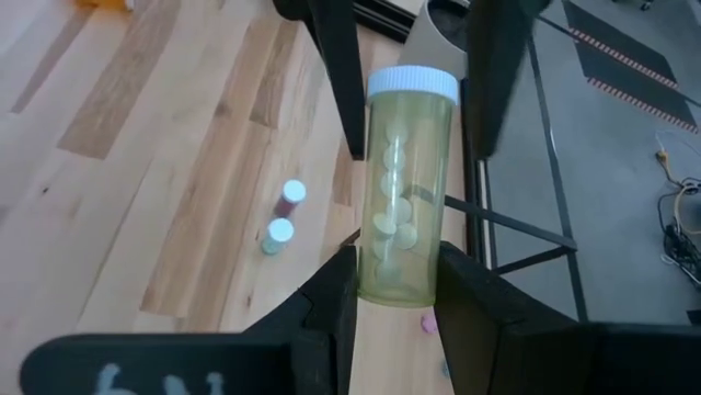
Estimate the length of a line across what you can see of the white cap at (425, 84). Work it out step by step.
Actual size ≈ 2.5 cm
Edge pixels: (368, 84), (458, 85)
Size in the image = √((458 − 368)² + (85 − 84)²) = 90 px
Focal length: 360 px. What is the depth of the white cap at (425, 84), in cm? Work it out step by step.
Depth = focal length × actual size / size in the image = 360 × 2.5 / 90 = 10.0 cm
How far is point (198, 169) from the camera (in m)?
0.429
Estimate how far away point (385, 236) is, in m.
0.096
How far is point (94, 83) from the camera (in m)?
0.417
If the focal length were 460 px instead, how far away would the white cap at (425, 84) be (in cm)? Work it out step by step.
Depth = focal length × actual size / size in the image = 460 × 2.5 / 90 = 12.8 cm
